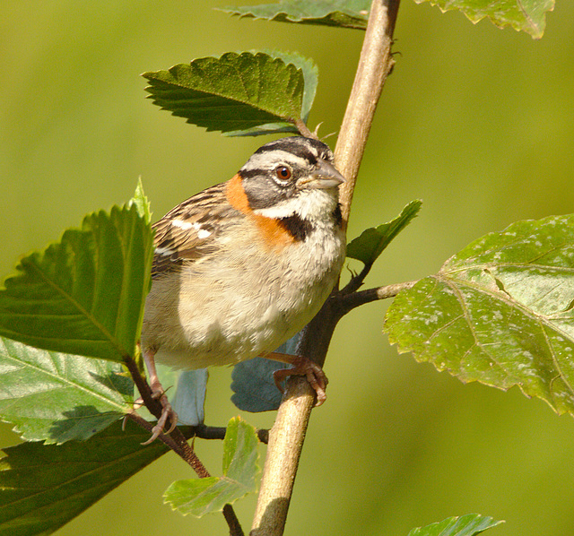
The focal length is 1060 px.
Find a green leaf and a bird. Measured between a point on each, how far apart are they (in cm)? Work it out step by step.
Green leaf: at (230, 91), depth ≈ 28.9 cm
Bird: at (246, 265), depth ≈ 32.2 cm
Offset across the image ≈ 4.7 cm
Depth offset = 32.2 - 28.9 = 3.3 cm
Distance = sqrt(offset across the image^2 + depth offset^2) = sqrt(4.7^2 + 3.3^2) = 5.7 cm
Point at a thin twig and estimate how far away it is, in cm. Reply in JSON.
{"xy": [221, 431], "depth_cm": 29.0}
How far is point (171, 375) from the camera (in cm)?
33.4
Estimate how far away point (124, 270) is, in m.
0.219
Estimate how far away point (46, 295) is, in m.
0.215
